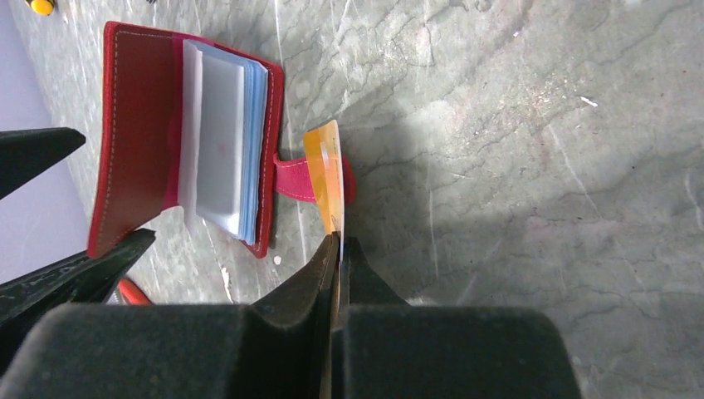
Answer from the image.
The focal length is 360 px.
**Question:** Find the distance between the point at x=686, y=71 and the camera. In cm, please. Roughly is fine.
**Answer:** Approximately 7 cm

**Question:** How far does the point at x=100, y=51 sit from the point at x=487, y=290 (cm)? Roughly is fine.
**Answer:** Approximately 39 cm

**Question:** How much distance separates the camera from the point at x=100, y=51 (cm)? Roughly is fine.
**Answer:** Approximately 33 cm

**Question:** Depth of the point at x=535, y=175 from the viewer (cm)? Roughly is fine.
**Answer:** Approximately 10 cm

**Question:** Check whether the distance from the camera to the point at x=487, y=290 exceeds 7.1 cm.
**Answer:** Yes

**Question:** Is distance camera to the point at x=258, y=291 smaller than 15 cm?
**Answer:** No

